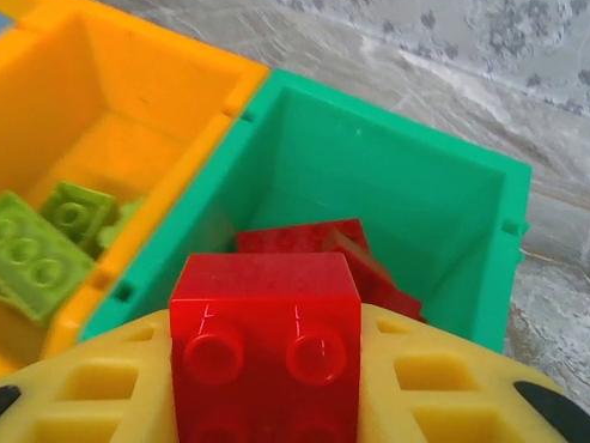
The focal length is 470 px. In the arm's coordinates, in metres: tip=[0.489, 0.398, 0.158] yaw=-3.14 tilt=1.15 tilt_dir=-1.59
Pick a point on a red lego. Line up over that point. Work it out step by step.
Red lego: pixel (268, 329)
Going straight down, the gripper lands at: (264, 333)
Gap right in the image ≈ -0.001 m
Gap up in the image ≈ -0.008 m
Image right, in the arm's axes = (cos(yaw), sin(yaw)) = (cos(-3.14), sin(-3.14)) = (-1.000, -0.002)
Image up, in the arm's axes = (-sin(yaw), cos(yaw)) = (0.002, -1.000)
Move = gap right × image right + gap up × image up = -0.001 × (-1.000, -0.002) + (-0.008) × (0.002, -1.000) = (0.001, 0.008) m
Target = tip + move = (0.489, 0.398) + (0.001, 0.008) = (0.490, 0.406) m
Distance to move = √(0.001² + 0.008²) = 0.008 m
Lined up already (within 0.02 m)? 0.008 < 0.02, so yes
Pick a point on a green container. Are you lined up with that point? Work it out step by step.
Green container: pixel (413, 192)
Going straight down, the gripper lands at: (264, 333)
Gap right in the image ≈ 0.073 m
Gap up in the image ≈ 0.093 m
Image right, in the arm's axes = (cos(yaw), sin(yaw)) = (cos(-3.14), sin(-3.14)) = (-1.000, -0.002)
Image up, in the arm's axes = (-sin(yaw), cos(yaw)) = (0.002, -1.000)
Move = gap right × image right + gap up × image up = 0.073 × (-1.000, -0.002) + 0.093 × (0.002, -1.000) = (-0.073, -0.093) m
Target = tip + move = (0.489, 0.398) + (-0.073, -0.093) = (0.416, 0.305) m
Distance to move = √((-0.073)² + (-0.093)²) = 0.118 m
Lined up (within 0.02 m)? 0.118 ≥ 0.02, so no
